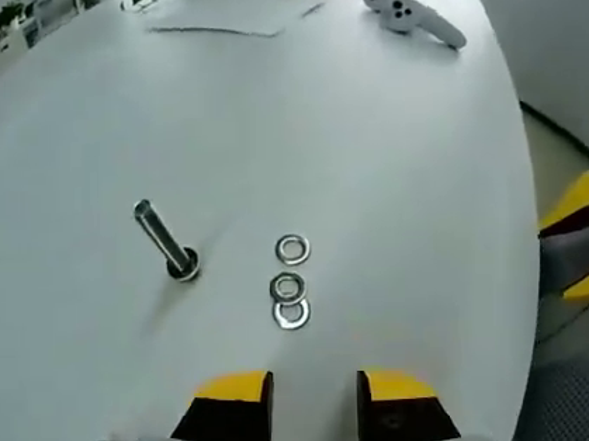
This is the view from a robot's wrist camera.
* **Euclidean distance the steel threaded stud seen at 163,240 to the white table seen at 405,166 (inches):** 6.6
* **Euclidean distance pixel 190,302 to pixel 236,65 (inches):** 9.7
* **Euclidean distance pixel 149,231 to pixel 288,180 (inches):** 4.0
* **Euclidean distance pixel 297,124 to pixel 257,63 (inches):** 4.5
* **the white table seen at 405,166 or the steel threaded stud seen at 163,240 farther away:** white table
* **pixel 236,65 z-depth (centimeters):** 28.1
